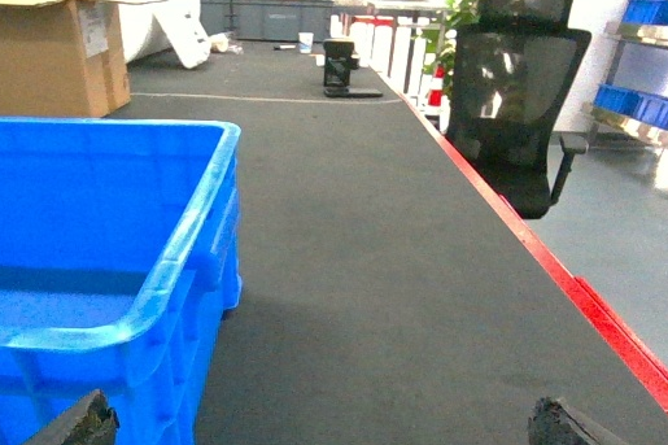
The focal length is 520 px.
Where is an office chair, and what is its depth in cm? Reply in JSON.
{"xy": [516, 94], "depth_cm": 200.5}
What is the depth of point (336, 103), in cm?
139.0
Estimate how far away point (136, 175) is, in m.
0.49
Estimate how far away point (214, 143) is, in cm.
46.8
